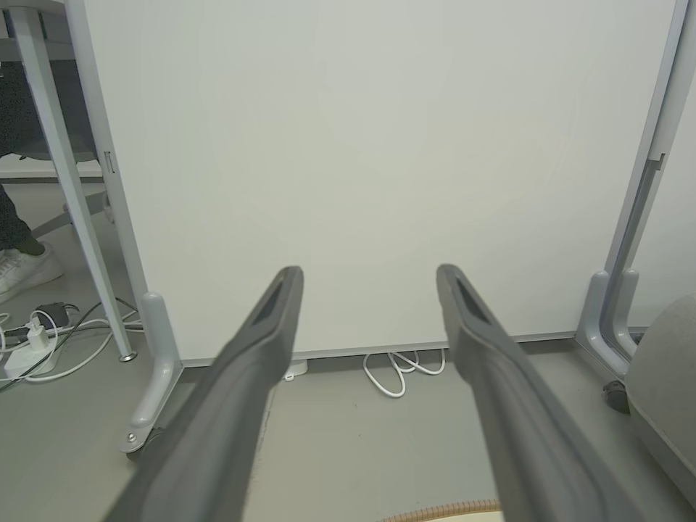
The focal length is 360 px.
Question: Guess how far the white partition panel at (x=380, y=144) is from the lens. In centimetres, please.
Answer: 61.3

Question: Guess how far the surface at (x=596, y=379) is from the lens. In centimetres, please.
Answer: 77.0

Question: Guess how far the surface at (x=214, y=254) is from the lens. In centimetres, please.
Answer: 68.9

